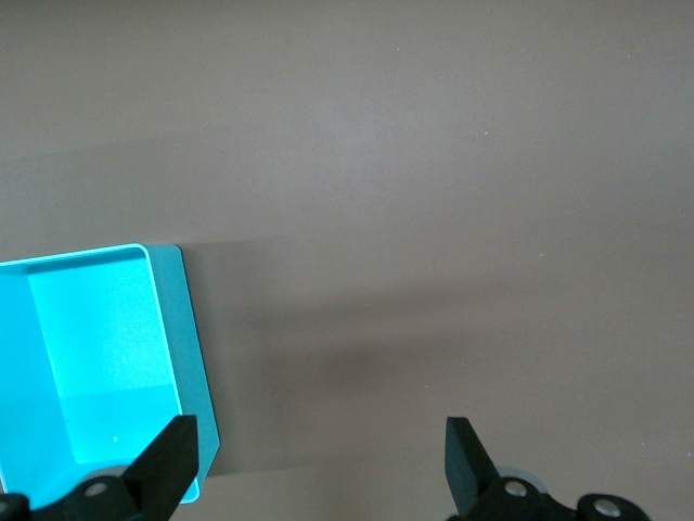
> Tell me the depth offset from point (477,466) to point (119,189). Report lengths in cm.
approximately 44.6 cm
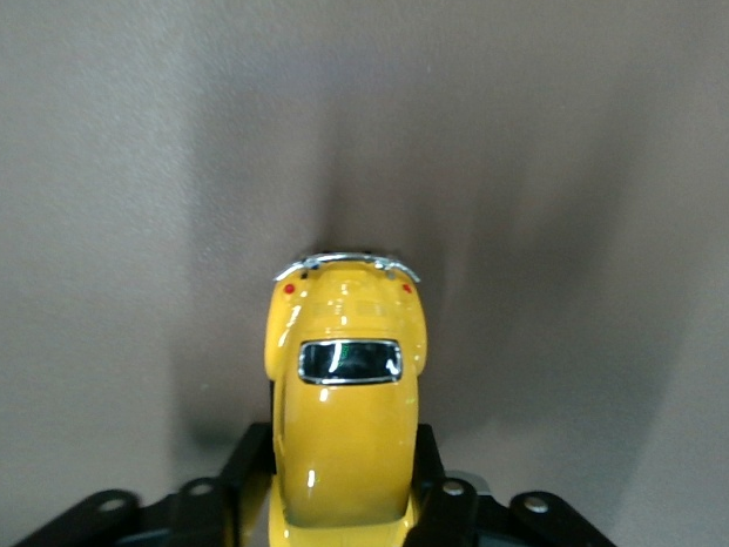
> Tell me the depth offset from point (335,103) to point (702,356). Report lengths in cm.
approximately 3.6 cm
